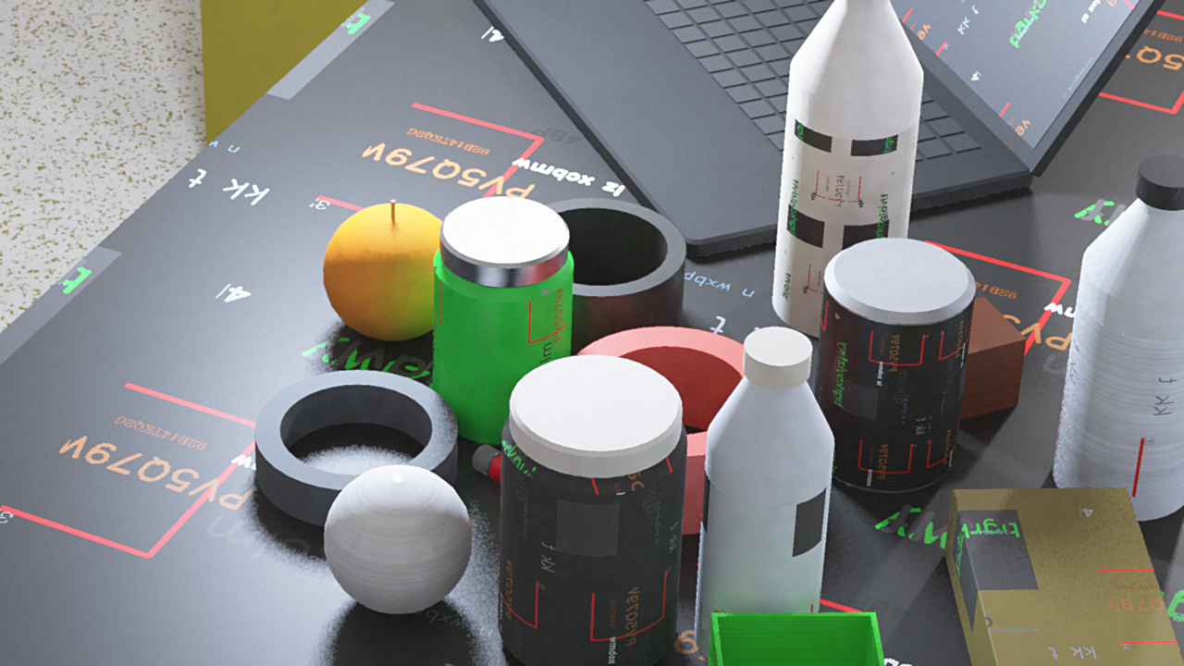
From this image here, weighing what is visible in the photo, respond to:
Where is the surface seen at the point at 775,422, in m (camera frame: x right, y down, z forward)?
(0.081, 0.039, 1.428)

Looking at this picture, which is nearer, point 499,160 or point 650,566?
point 650,566

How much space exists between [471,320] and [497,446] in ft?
0.262

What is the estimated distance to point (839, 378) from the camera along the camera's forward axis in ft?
5.208

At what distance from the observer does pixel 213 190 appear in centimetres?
183.0

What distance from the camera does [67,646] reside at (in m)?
1.500

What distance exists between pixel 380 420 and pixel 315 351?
0.242 ft

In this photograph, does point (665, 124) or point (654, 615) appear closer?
point (654, 615)

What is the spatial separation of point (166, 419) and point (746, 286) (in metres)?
0.332

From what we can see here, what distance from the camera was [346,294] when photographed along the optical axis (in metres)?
1.678

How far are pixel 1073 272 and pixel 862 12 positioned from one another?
23.7cm

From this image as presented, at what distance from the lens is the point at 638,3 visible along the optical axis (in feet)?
6.569

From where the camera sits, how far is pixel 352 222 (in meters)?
1.690

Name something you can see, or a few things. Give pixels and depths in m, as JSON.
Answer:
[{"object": "jar", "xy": [498, 307], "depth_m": 1.583}]

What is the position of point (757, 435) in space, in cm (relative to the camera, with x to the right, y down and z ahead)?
(7.3, 4.5, 143.1)

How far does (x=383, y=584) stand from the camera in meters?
1.489

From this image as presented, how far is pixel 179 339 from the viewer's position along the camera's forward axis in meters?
1.707

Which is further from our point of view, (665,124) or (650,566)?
(665,124)
